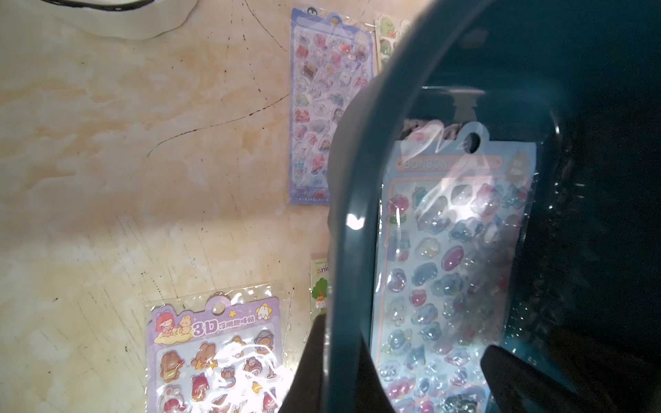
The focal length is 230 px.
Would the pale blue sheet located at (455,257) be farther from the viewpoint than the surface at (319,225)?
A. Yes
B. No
B
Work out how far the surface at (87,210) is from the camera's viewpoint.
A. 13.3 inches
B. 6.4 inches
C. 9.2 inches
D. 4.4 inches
B
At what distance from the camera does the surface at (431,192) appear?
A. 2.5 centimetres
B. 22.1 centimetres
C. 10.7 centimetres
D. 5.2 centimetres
C
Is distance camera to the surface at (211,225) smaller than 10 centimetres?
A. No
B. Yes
A
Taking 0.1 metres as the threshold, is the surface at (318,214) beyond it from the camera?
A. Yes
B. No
A
